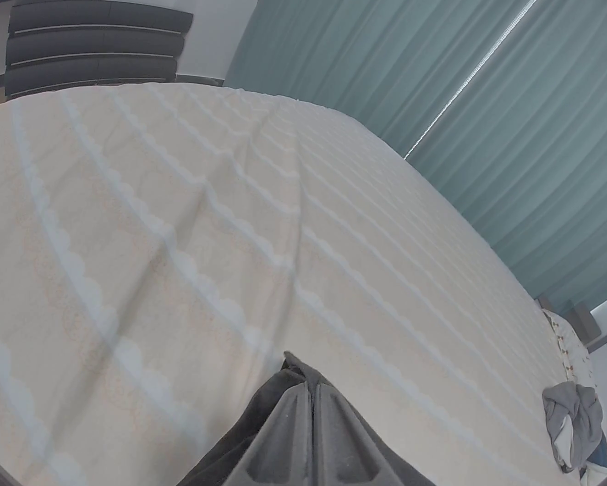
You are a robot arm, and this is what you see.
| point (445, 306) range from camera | 0.35m. |
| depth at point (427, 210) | 0.67m. |
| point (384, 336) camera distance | 0.24m. |
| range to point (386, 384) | 0.20m. |
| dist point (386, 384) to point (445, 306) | 0.22m. |
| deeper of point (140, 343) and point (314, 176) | Point (314, 176). |
